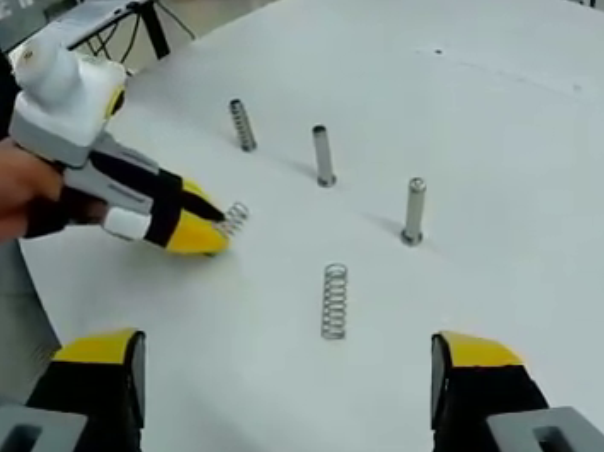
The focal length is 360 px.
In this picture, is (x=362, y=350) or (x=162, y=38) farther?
(x=162, y=38)

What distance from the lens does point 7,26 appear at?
3.505 meters

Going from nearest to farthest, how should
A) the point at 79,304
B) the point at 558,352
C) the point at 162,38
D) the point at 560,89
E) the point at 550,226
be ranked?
the point at 558,352 < the point at 550,226 < the point at 79,304 < the point at 560,89 < the point at 162,38

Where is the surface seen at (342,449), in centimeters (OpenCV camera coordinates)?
(2.5, 13.2, 18.3)

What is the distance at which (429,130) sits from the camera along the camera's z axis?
13.97 inches

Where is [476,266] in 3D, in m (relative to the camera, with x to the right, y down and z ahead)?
(0.130, 0.033, 0.246)

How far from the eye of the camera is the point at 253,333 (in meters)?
0.242

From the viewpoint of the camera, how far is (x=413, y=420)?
0.614ft

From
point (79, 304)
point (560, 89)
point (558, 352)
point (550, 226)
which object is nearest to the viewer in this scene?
point (558, 352)

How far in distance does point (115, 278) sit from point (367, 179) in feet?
0.802

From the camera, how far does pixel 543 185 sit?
0.282 m

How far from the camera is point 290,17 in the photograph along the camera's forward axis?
2.196 feet

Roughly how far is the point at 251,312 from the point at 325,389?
0.078 metres

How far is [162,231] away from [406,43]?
1.563 ft

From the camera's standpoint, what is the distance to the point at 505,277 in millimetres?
235

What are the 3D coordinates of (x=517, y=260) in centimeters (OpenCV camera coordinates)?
(16.5, 3.1, 24.2)

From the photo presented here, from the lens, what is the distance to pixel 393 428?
0.186m

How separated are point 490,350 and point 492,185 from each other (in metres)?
0.258

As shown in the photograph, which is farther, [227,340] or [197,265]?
[197,265]

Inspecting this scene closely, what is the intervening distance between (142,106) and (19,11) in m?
5.883

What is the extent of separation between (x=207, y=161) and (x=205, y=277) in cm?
15.1

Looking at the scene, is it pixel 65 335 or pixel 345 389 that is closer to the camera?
pixel 345 389

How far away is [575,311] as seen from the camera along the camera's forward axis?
203mm
